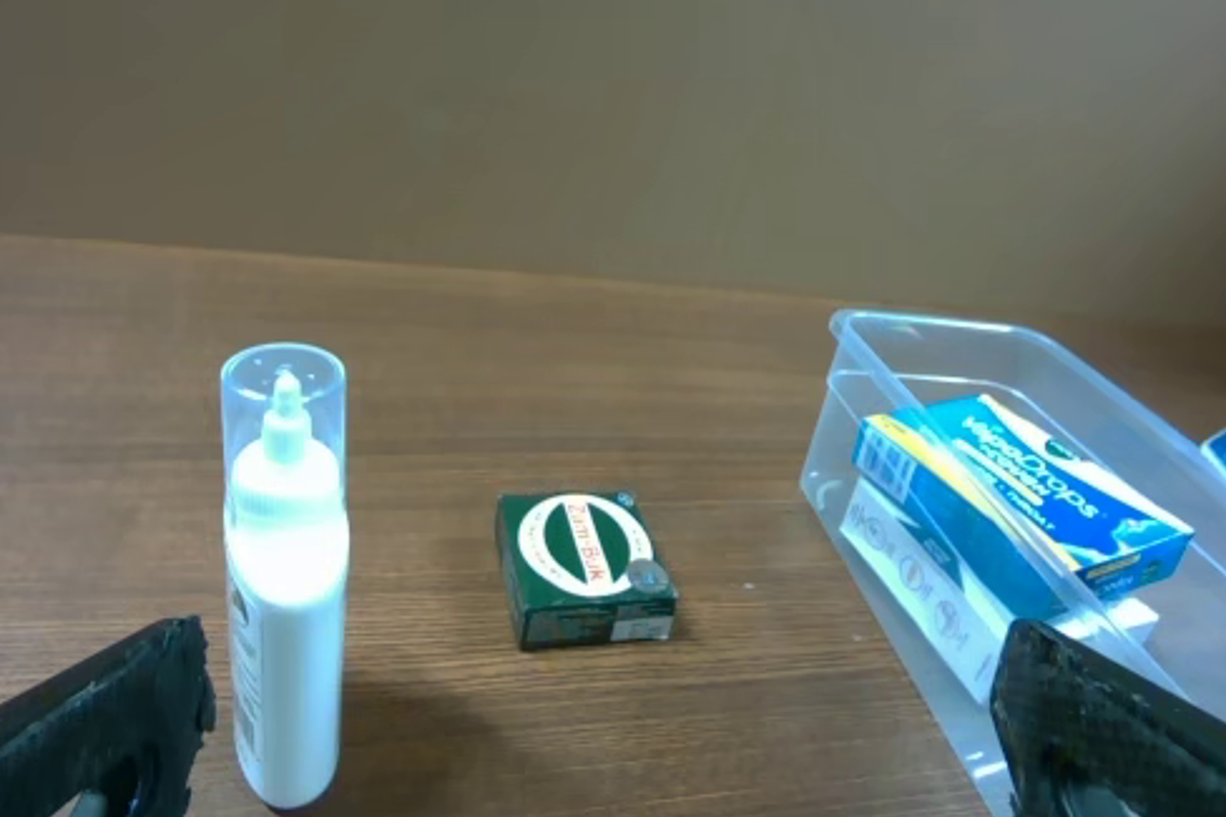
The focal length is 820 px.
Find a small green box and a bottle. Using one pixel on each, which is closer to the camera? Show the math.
Small green box: pixel (591, 592), depth ≈ 31.4 cm
Bottle: pixel (285, 383), depth ≈ 20.0 cm
Compare the depths: 20.0 < 31.4
Closer to the camera: bottle
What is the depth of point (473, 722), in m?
0.28
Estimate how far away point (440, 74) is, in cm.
53.5
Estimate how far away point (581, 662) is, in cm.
31.1
